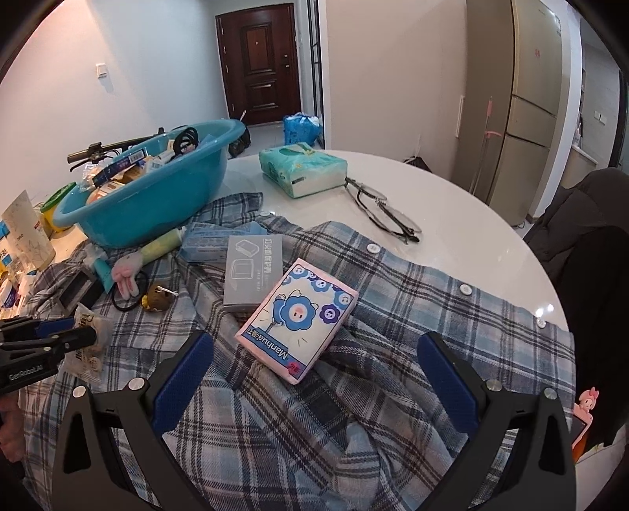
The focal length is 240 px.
Give me the depth of the point at (x=329, y=203). Give it in centimeters. A rough figure will do.
30 centimetres
Give me the depth of the point at (x=492, y=352). Give it in centimeters. A rough figure will do.
15 centimetres
Give me the depth of the point at (x=479, y=343). Give it in centimeters. A rough figure will do.
15 centimetres
Give me the depth of the point at (x=404, y=168). Give it in centimeters. A rough figure will do.
38 centimetres
Give me the depth of the point at (x=219, y=186). Give it in centimeters. A rough figure will do.
33 centimetres
Give me the depth of the point at (x=206, y=383). Give it in centimeters. A rough figure will do.
14 centimetres
